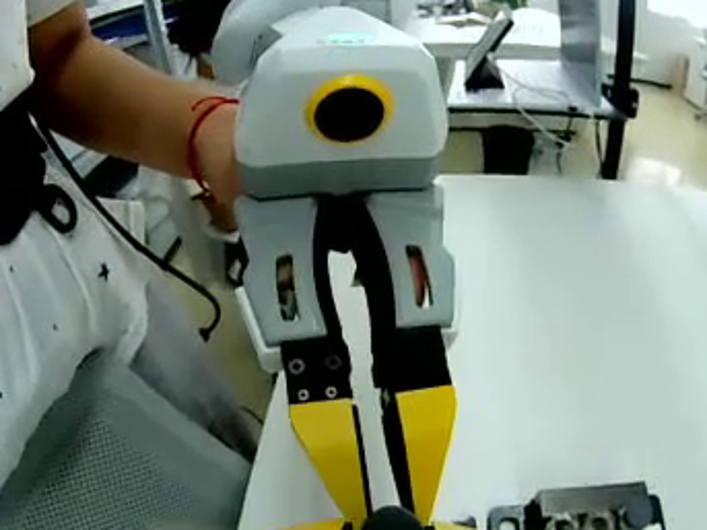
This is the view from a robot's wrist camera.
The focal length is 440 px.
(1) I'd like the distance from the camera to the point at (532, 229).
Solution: Approx. 530 millimetres
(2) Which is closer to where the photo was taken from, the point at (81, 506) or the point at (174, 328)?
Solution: The point at (81, 506)
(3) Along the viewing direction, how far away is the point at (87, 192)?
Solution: Approx. 277 millimetres
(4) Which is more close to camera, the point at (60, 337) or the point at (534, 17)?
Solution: The point at (60, 337)
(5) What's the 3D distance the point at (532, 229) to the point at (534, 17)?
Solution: Approx. 2882 millimetres
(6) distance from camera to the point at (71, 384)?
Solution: Approx. 235 millimetres
